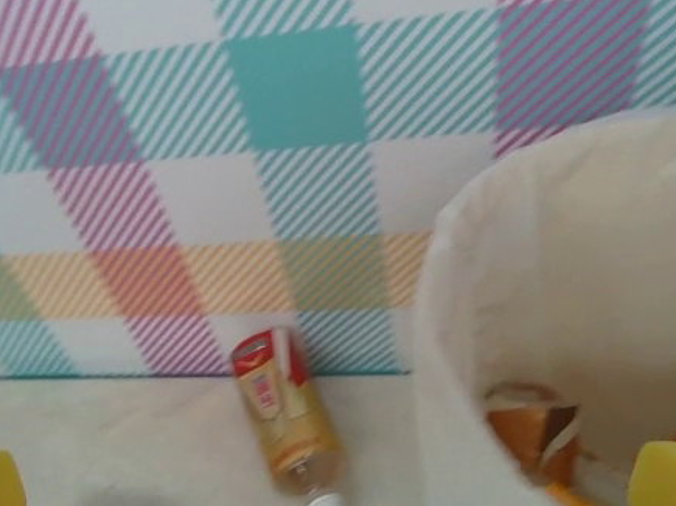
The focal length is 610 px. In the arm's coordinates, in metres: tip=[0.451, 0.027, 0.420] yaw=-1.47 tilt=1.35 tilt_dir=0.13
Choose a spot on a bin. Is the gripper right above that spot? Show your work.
Bin: at (602, 232)
Where the gripper would land: below the image
Error right in the image ~ 0.140 m
Error up in the image ~ 0.218 m
Image right, in the arm's axes = (cos(yaw), sin(yaw)) = (cos(-1.47), sin(-1.47)) = (0.101, -0.995)
Image up, in the arm's axes = (-sin(yaw), cos(yaw)) = (0.995, 0.101)
Move = error right * image right + error up * image up = 0.140 * (0.101, -0.995) + 0.218 * (0.995, 0.101) = (0.231, -0.117) m
Target = tip + move = (0.451, 0.027) + (0.231, -0.117) = (0.682, -0.090) m
Distance to move = sqrt(0.231**2 + (-0.117)**2) = 0.259 m
Lined up (within 0.02 m)? 0.259 >= 0.02, so no
